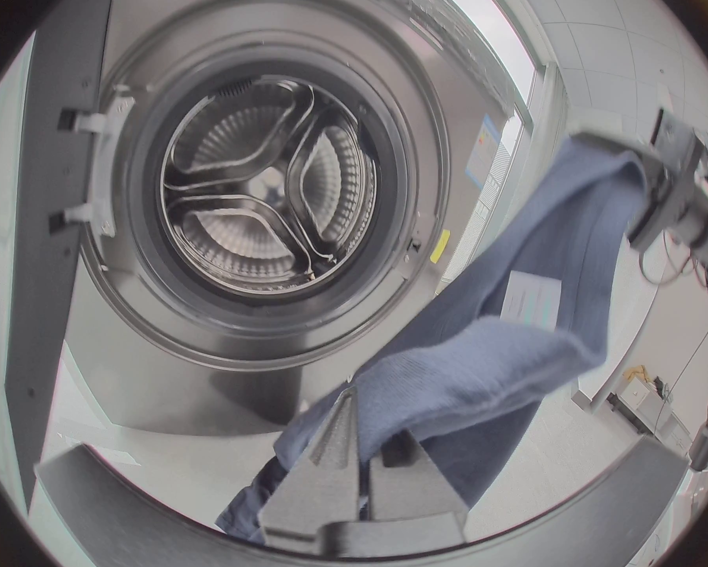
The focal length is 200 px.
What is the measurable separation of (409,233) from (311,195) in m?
0.310

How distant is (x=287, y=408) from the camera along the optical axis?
34.5 cm

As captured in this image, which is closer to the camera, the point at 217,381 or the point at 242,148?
the point at 217,381

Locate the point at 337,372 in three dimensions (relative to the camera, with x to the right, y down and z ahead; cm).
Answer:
(-3.1, 16.1, 35.1)

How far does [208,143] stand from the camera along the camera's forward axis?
0.323m

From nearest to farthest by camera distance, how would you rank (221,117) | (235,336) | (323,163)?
(235,336), (221,117), (323,163)

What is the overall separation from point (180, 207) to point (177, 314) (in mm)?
315

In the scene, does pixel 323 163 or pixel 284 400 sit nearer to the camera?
pixel 284 400

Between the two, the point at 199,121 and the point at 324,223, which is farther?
the point at 324,223

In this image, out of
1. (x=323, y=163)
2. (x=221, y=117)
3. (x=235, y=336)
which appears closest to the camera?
(x=235, y=336)

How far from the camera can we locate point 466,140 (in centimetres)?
23.6

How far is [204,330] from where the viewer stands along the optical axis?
0.216 metres

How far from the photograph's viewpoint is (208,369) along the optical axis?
234 mm

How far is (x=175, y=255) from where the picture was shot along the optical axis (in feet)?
0.676

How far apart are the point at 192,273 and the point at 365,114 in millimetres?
292

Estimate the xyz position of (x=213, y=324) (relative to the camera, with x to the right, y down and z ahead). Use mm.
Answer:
(-170, 50, 217)

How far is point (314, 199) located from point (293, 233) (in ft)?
0.330

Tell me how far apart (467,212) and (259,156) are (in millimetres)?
427

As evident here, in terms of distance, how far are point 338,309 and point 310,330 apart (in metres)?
0.051

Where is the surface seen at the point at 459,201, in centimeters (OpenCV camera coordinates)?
(16.6, -13.0, 28.6)

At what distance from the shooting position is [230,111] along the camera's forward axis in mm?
314

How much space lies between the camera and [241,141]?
0.346m

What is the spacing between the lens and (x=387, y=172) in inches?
9.50
